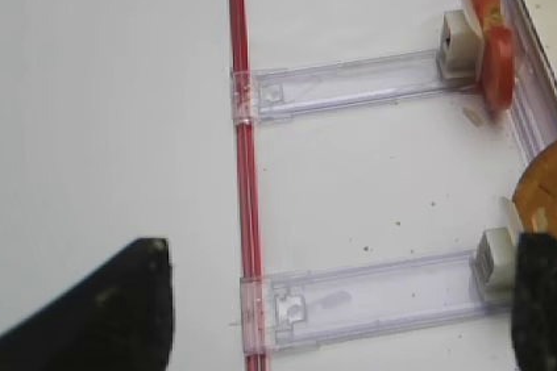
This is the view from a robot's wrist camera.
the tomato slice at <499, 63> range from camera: 0.35 m
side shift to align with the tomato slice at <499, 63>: Right 0.09 m
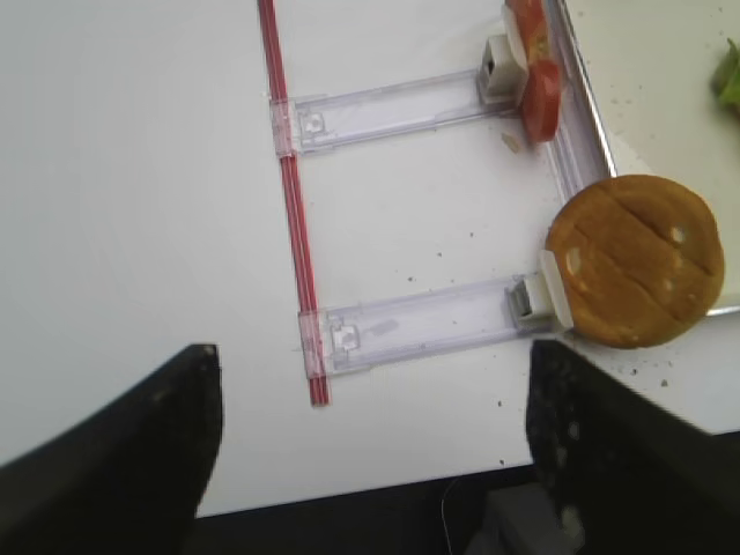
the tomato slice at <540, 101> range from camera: 0.30 m
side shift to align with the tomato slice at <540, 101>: Right 0.09 m
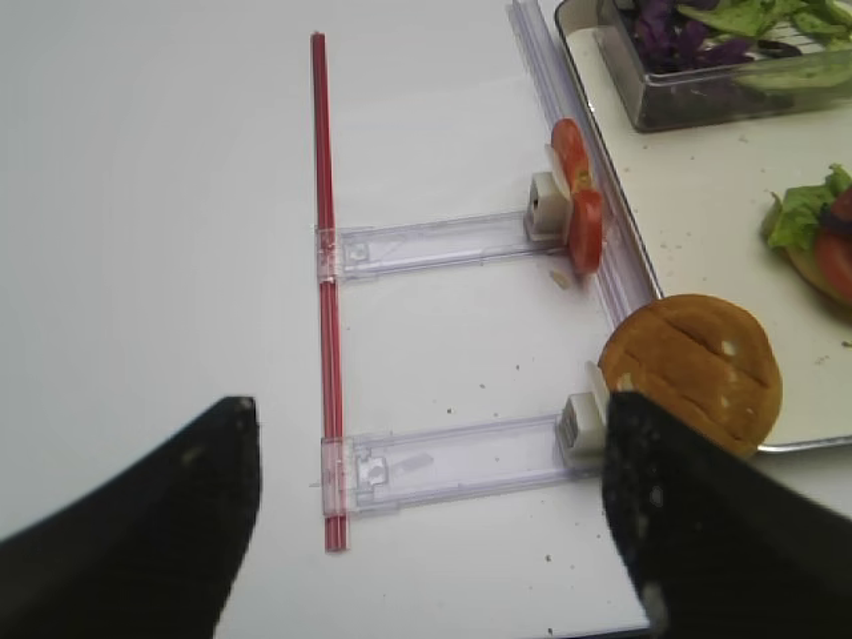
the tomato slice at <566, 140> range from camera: 0.37 m
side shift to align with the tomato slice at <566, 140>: Right 0.08 m
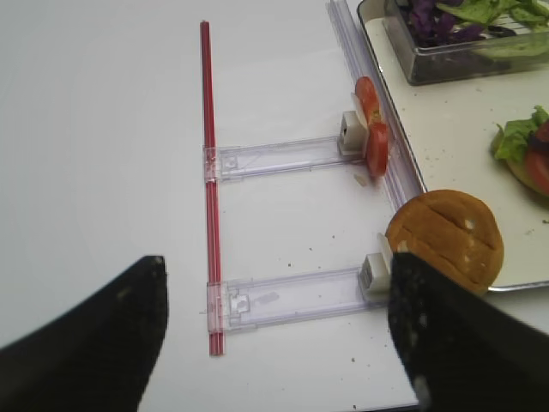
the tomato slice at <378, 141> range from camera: 0.35 m
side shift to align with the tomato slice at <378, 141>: Right 0.09 m
